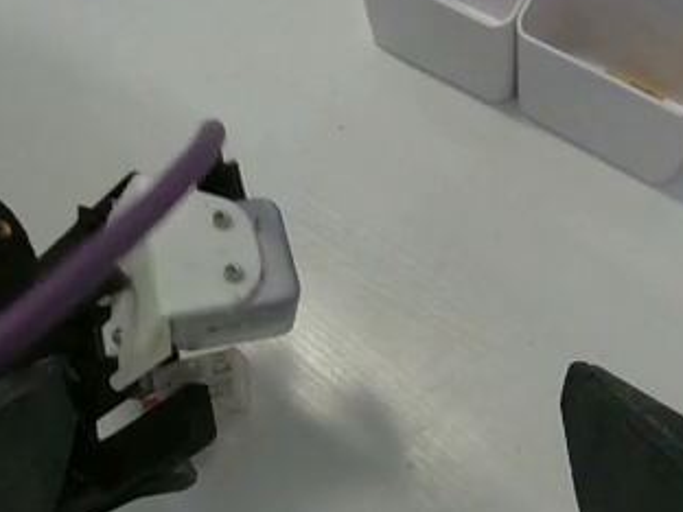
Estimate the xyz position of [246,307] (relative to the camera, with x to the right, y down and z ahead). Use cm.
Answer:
(-2.9, 1.6, 25.9)

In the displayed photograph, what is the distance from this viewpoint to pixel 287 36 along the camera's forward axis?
0.506 m

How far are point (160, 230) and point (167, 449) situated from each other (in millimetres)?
82

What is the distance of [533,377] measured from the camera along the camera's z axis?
0.407 meters

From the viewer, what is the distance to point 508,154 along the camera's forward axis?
0.453 m

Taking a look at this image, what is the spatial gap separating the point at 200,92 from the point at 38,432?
0.389m

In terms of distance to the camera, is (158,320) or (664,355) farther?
(664,355)

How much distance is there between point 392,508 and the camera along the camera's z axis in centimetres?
39.5

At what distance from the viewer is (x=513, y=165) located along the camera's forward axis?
1.478 ft

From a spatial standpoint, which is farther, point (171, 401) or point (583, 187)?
point (583, 187)

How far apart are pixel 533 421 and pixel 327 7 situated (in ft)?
0.878

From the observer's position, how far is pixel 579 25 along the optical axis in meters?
0.439

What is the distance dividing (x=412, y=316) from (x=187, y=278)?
0.193 meters

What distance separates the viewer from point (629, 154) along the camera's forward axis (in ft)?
1.384

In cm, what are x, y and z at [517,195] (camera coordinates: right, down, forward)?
(9.1, -3.1, 44.4)

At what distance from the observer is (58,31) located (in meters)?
0.538

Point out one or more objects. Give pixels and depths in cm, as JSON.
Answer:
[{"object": "white containers", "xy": [592, 117], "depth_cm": 41.6}]

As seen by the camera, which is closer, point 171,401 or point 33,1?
point 171,401
